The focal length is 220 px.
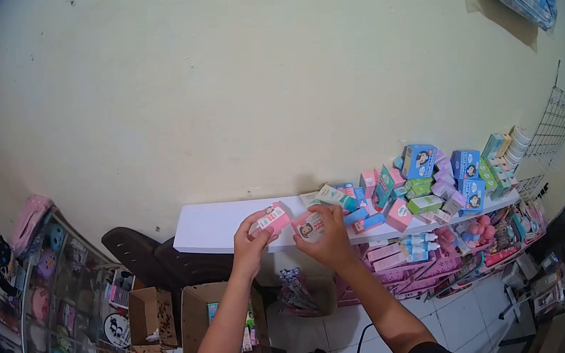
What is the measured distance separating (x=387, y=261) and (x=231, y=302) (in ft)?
1.602

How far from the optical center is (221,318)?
1.161 ft

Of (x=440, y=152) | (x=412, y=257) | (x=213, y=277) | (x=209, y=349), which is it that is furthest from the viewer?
(x=213, y=277)

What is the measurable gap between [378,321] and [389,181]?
30.6 centimetres

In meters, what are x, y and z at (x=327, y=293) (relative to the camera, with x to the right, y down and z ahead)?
(0.281, 0.759, 1.266)

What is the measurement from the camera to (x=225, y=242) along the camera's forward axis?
0.644 metres

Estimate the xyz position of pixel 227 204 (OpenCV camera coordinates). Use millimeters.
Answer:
(-169, 88, 668)

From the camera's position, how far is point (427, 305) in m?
1.100

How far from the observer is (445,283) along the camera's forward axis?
104.4 centimetres

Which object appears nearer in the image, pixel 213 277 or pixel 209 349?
pixel 209 349

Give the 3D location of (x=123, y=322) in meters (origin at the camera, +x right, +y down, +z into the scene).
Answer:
(-1.146, 1.049, 1.000)

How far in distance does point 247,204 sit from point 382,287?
1.495ft

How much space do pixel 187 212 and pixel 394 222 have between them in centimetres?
58.6

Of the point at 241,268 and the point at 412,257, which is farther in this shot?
the point at 412,257

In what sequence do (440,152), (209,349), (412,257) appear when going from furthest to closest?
(412,257), (440,152), (209,349)

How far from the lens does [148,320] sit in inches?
33.25

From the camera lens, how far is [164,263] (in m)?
0.864

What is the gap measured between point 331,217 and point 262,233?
14.0 cm

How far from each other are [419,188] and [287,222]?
350 millimetres

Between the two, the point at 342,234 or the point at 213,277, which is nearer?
the point at 342,234

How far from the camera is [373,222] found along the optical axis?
0.511 m

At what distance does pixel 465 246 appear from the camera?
1.909 ft

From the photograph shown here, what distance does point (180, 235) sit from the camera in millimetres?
606
